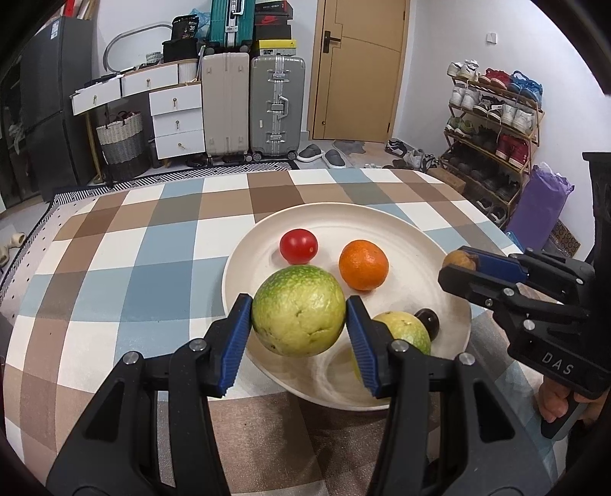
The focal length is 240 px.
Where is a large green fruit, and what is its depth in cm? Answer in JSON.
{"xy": [300, 303], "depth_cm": 10.0}
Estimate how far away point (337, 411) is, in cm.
11.5
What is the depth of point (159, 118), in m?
1.153
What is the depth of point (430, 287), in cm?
19.0
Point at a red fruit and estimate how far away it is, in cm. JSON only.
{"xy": [298, 245], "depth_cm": 18.9}
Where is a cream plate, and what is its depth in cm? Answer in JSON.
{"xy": [323, 379], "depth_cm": 12.8}
